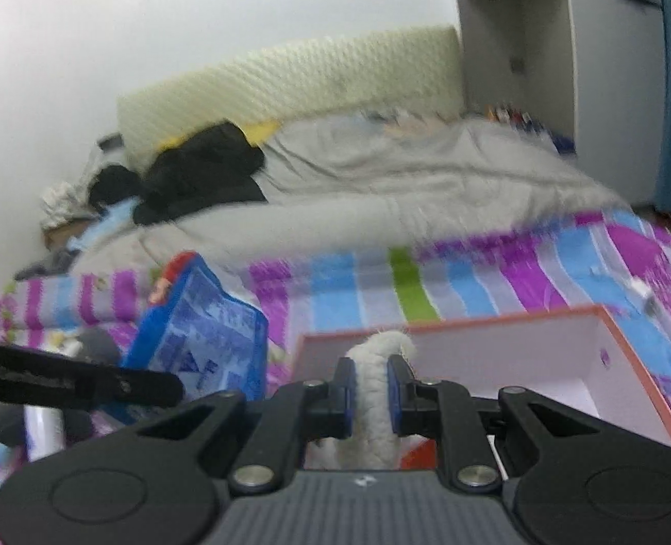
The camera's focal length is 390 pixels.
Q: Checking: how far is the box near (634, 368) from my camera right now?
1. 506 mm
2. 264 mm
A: 2
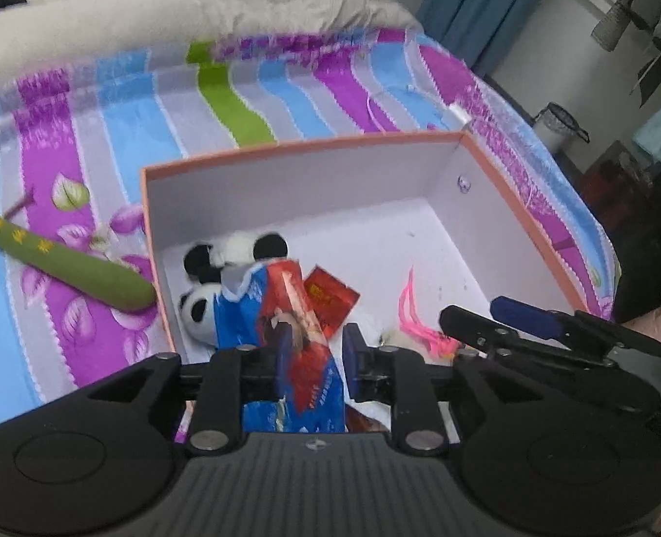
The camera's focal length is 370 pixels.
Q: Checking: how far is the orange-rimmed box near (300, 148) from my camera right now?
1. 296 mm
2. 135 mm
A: 1
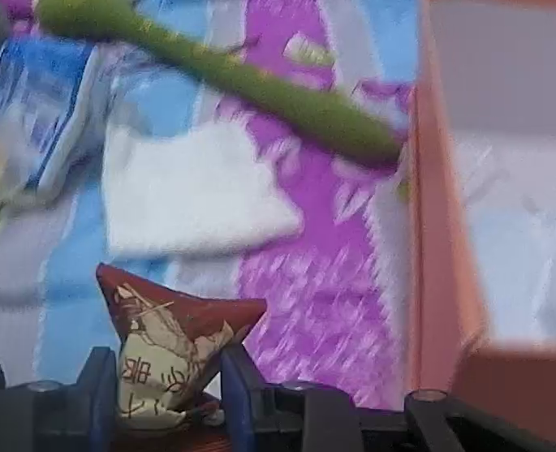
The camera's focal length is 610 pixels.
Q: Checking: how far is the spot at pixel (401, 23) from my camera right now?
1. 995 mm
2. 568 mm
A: 2
